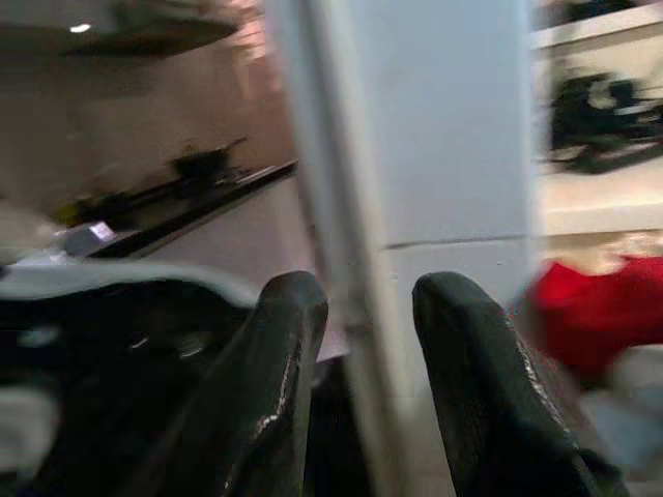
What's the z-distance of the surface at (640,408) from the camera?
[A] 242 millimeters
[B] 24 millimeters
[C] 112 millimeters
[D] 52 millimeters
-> A
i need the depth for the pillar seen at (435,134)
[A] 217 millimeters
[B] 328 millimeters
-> B
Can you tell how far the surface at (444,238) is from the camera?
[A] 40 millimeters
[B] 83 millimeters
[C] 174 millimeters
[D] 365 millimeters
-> D
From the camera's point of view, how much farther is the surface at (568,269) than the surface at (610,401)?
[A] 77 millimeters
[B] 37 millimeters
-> A
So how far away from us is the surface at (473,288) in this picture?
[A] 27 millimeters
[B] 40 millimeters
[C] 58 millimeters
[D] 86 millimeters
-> D
